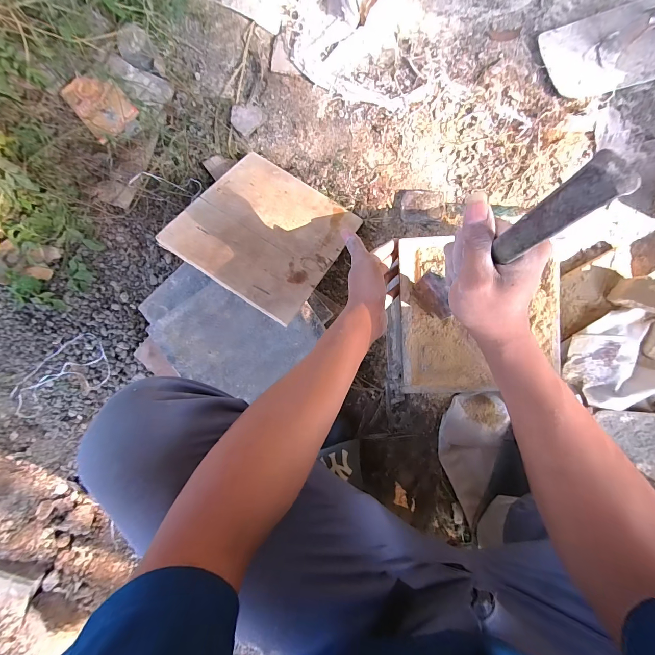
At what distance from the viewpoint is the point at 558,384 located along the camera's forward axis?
0.867 feet

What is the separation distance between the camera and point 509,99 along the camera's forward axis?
1.839ft

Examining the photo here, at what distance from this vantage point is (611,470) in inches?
9.70

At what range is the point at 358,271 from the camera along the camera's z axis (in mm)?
368

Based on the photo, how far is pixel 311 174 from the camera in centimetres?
59.1

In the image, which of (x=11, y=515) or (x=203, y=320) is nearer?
(x=203, y=320)

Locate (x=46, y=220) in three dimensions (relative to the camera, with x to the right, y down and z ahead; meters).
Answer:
(-0.504, -0.192, 0.562)

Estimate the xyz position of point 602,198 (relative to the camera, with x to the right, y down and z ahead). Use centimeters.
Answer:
(12.6, -5.9, 14.3)

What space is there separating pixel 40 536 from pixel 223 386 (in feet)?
1.611

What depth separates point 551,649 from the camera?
309 mm

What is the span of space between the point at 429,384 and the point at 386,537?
20.6 cm

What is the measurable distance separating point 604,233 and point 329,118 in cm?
54.7

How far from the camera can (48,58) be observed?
52.9 centimetres

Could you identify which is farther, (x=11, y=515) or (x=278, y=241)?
(x=11, y=515)

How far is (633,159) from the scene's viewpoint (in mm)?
565

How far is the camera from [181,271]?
0.546 m

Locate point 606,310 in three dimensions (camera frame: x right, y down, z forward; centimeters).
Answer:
(49.2, -3.0, 55.2)

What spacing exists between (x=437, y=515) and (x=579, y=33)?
0.900 m

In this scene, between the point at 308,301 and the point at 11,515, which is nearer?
the point at 308,301

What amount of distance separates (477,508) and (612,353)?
1.176ft

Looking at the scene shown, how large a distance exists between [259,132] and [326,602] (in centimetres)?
70.0
